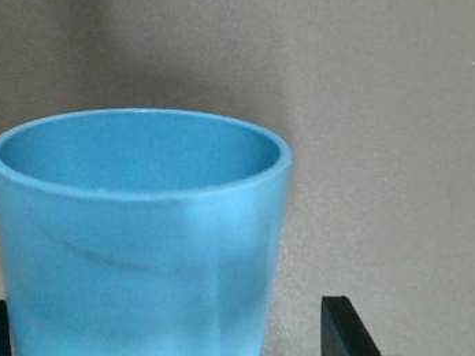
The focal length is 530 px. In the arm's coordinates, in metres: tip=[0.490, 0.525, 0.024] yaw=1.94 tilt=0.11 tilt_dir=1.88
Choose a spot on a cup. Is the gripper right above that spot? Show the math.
Cup: at (137, 266)
Spot straight below the gripper: (167, 309)
Error right in the image ≈ -0.008 m
Error up in the image ≈ 0.035 m
Image right, in the arm's axes = (cos(yaw), sin(yaw)) = (cos(1.94), sin(1.94)) = (-0.361, 0.933)
Image up, in the arm's axes = (-sin(yaw), cos(yaw)) = (-0.933, -0.361)
Move = error right × image right + error up × image up = -0.008 × (-0.361, 0.933) + 0.035 × (-0.933, -0.361) = (-0.030, -0.020) m
Goal = tip + move = (0.490, 0.525) + (-0.030, -0.020) = (0.460, 0.505) m
Distance to move = √((-0.030)² + (-0.020)²) = 0.036 m
Lined up (within 0.02 m)? 0.036 ≥ 0.02, so no
